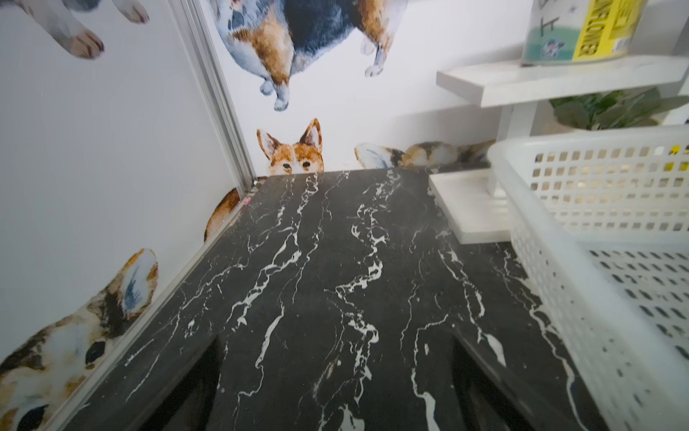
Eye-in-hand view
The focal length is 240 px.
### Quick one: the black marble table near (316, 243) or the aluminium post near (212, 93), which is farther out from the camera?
The aluminium post.

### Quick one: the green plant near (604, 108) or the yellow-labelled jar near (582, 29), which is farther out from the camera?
The green plant.

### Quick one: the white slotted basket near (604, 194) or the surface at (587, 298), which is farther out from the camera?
The white slotted basket near (604, 194).

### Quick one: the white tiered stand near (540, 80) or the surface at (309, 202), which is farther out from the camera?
The surface at (309, 202).

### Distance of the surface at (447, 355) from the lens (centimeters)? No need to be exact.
Approximately 19 centimeters.

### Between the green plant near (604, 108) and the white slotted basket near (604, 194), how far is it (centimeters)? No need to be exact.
Approximately 11 centimeters.

